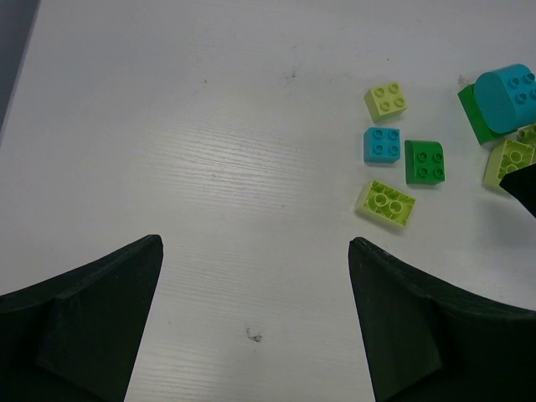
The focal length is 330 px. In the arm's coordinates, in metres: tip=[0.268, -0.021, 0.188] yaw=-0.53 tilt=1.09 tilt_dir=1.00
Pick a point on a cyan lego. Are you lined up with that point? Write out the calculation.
Cyan lego: at (505, 91)
Going straight down, the gripper lands at: (247, 259)
Gap right in the picture ≈ 0.239 m
Gap up in the picture ≈ 0.154 m
Picture right, in the arm's axes = (cos(yaw), sin(yaw)) = (cos(-0.53), sin(-0.53)) = (0.863, -0.506)
Picture up, in the arm's axes = (-sin(yaw), cos(yaw)) = (0.506, 0.863)
Move = gap right × picture right + gap up × picture up = 0.239 × (0.863, -0.506) + 0.154 × (0.506, 0.863) = (0.284, 0.012) m
Target = tip + move = (0.268, -0.021) + (0.284, 0.012) = (0.552, -0.009) m
Distance to move = √(0.284² + 0.012²) = 0.284 m
Lined up (within 0.02 m)? 0.284 ≥ 0.02, so no
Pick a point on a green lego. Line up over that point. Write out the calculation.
Green lego: at (425, 161)
Going straight down, the gripper lands at: (247, 259)
Gap right in the picture ≈ 0.174 m
Gap up in the picture ≈ 0.096 m
Picture right, in the arm's axes = (cos(yaw), sin(yaw)) = (cos(-0.53), sin(-0.53)) = (0.863, -0.506)
Picture up, in the arm's axes = (-sin(yaw), cos(yaw)) = (0.506, 0.863)
Move = gap right × picture right + gap up × picture up = 0.174 × (0.863, -0.506) + 0.096 × (0.506, 0.863) = (0.199, -0.005) m
Target = tip + move = (0.268, -0.021) + (0.199, -0.005) = (0.467, -0.026) m
Distance to move = √(0.199² + (-0.005)²) = 0.199 m
Lined up to begin with (within 0.02 m)? 0.199 ≥ 0.02, so no
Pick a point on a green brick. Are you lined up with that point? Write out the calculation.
Green brick: at (512, 155)
Going straight down, the gripper lands at: (247, 259)
Gap right in the picture ≈ 0.273 m
Gap up in the picture ≈ 0.107 m
Picture right, in the arm's axes = (cos(yaw), sin(yaw)) = (cos(-0.53), sin(-0.53)) = (0.863, -0.506)
Picture up, in the arm's axes = (-sin(yaw), cos(yaw)) = (0.506, 0.863)
Move = gap right × picture right + gap up × picture up = 0.273 × (0.863, -0.506) + 0.107 × (0.506, 0.863) = (0.290, -0.046) m
Target = tip + move = (0.268, -0.021) + (0.290, -0.046) = (0.558, -0.067) m
Distance to move = √(0.290² + (-0.046)²) = 0.294 m
Lined up (within 0.02 m)? 0.294 ≥ 0.02, so no
